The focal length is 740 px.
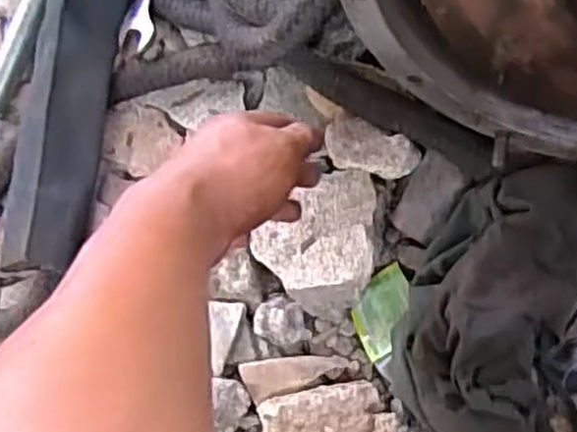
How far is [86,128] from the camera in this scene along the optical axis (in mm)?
625

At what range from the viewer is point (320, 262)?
1.872ft

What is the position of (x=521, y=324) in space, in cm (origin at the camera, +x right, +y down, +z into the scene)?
(15.5, 7.2, 47.3)

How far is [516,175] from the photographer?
0.519 metres

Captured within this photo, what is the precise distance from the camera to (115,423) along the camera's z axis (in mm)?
213

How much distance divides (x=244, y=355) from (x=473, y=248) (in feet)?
0.661

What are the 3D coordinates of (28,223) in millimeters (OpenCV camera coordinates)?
(-195, 8, 599)

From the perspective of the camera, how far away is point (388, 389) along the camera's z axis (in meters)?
0.572

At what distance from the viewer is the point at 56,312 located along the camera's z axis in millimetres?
245

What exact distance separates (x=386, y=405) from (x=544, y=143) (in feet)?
0.761

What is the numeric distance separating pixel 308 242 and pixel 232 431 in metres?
0.158

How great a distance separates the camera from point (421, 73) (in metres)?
0.452

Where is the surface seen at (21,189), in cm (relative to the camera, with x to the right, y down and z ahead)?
(-20.2, -1.8, 60.6)

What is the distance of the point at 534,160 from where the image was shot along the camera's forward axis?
0.534 metres

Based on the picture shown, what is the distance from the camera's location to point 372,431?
55.1 cm
